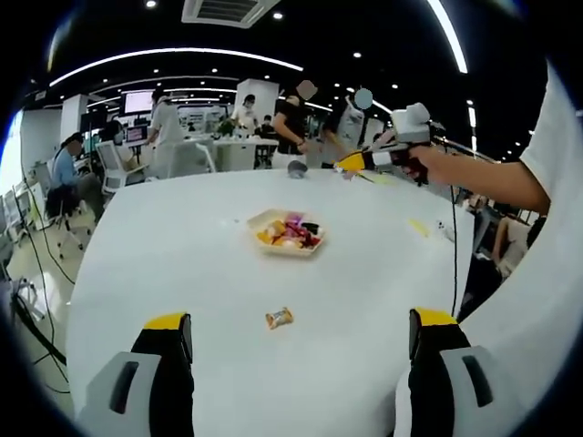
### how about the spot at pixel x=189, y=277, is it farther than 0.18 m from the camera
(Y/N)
Y

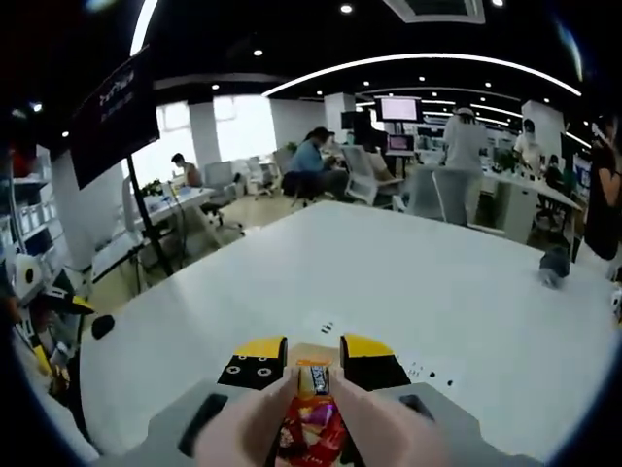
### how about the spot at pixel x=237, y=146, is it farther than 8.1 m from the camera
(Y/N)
N

